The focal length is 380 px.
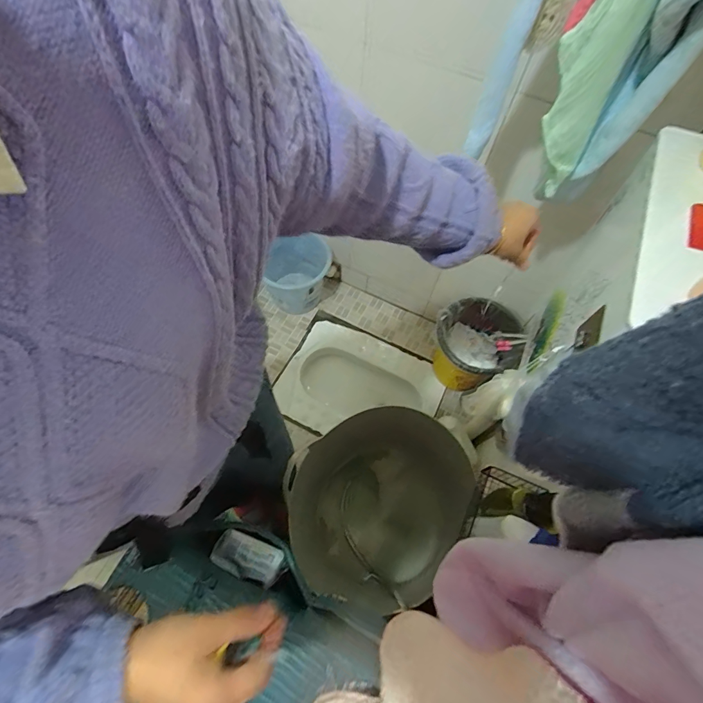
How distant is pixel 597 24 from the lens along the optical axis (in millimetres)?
433

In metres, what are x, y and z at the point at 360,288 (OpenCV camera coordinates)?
(0.033, -0.239, 1.438)

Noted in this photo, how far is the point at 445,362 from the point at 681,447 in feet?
4.07

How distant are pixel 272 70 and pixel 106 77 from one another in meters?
0.09

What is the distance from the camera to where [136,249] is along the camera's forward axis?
0.17 metres

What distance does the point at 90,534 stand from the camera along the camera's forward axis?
0.651 ft

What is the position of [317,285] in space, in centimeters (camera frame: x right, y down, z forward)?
(-11.2, -21.9, 127.1)

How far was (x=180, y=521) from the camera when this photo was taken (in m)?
0.40

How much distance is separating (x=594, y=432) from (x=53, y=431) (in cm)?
21.3

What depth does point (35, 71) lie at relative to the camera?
129 millimetres

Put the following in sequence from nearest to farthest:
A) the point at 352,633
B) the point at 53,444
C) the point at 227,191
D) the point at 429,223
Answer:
1. the point at 53,444
2. the point at 227,191
3. the point at 429,223
4. the point at 352,633

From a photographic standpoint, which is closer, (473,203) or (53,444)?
(53,444)

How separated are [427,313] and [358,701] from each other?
48.86 inches

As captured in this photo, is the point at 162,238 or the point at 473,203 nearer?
the point at 162,238

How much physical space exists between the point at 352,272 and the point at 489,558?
123.1 cm

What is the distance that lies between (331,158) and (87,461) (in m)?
0.23

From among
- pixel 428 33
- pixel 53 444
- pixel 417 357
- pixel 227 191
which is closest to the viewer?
pixel 53 444

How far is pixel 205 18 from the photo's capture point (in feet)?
0.53

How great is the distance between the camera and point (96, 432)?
170 millimetres

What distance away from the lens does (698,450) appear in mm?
111

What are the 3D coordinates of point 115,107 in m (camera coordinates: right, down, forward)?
(-0.090, -0.094, 0.146)

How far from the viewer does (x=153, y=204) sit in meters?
0.17

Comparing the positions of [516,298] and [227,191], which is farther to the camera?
[516,298]
